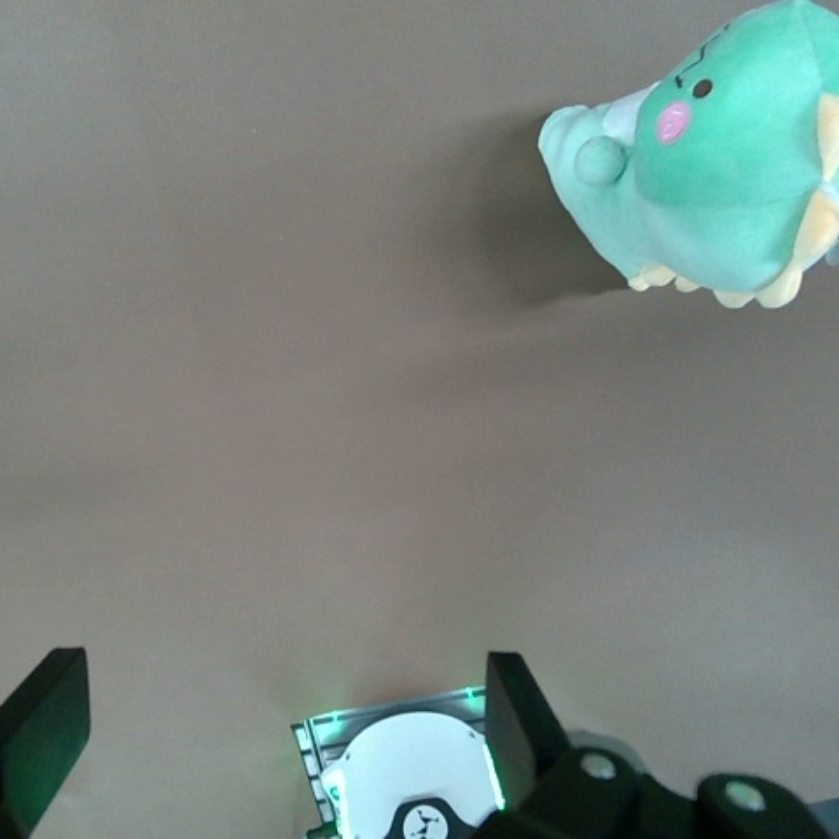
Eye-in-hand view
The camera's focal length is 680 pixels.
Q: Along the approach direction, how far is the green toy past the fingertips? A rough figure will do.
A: Approx. 150 mm.
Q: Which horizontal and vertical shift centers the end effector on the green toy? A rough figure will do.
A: Roughly 189 mm right and 153 mm up.
